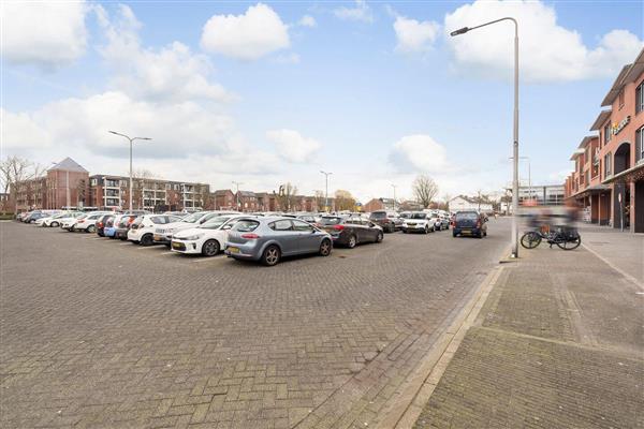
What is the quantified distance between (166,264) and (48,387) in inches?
297

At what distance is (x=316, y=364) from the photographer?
3.81 meters

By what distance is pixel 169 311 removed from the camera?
5664mm

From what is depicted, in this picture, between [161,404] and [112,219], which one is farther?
[112,219]

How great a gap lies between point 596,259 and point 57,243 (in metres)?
22.0

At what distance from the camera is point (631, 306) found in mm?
5789

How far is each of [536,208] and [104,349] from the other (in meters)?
17.7

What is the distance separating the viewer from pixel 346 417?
2902 mm

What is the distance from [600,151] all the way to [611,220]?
678 centimetres

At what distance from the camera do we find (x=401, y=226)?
25.1 metres

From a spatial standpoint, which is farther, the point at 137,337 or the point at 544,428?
the point at 137,337

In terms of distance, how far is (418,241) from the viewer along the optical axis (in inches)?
691

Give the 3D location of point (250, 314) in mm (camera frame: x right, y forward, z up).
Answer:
(-1131, 5480, -1590)

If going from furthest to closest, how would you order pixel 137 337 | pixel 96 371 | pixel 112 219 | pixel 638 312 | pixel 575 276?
pixel 112 219
pixel 575 276
pixel 638 312
pixel 137 337
pixel 96 371

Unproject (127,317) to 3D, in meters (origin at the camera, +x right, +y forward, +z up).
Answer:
(-3.00, 5.33, -1.60)

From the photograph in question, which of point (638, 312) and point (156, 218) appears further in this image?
point (156, 218)

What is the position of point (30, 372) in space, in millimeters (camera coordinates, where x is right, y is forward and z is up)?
(-3038, 3607, -1651)

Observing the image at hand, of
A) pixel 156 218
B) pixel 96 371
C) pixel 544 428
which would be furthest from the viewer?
pixel 156 218

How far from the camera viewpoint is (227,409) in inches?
117

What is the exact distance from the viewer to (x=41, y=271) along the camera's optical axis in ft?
30.0

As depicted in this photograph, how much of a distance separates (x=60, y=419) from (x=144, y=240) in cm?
1404

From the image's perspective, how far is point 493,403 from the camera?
117 inches

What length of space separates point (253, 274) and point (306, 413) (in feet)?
20.5
